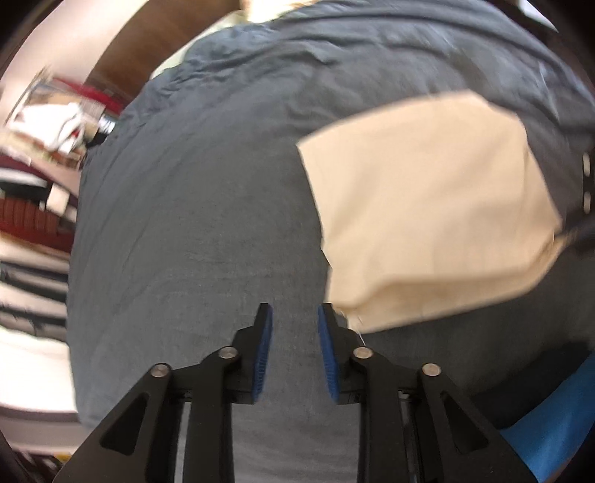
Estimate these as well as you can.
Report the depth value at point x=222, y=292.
Approximately 0.254 meters.
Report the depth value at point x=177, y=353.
Approximately 0.265 meters.
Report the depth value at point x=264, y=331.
Approximately 0.091 meters.
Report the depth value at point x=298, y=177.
Approximately 0.248 meters.
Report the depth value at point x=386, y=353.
Approximately 0.168 meters.
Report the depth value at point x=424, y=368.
Approximately 0.062 meters.
